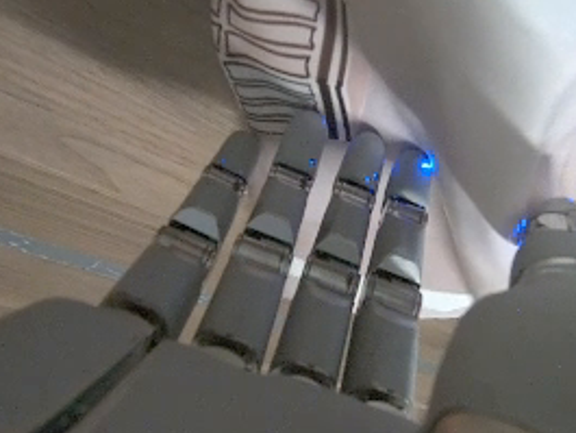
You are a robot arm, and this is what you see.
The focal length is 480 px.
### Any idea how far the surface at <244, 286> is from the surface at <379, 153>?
About 0.059 meters.

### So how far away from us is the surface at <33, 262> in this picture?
About 0.316 meters.

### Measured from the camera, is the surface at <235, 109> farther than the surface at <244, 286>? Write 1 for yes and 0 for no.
1

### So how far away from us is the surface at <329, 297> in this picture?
About 0.109 meters.

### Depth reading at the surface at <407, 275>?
About 0.116 meters.

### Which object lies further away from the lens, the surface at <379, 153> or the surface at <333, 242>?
The surface at <379, 153>.

